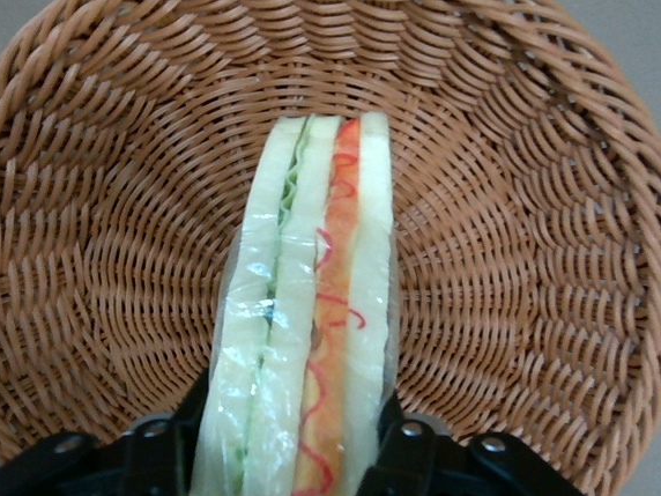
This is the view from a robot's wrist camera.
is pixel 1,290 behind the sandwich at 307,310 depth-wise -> Yes.
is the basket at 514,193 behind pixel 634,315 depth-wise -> Yes.
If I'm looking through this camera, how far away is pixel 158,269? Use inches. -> Approx. 8.5in.
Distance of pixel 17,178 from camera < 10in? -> Yes.
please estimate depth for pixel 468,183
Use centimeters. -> Approx. 19.8cm.
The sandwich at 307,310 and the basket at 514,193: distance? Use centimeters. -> Approx. 12.0cm.
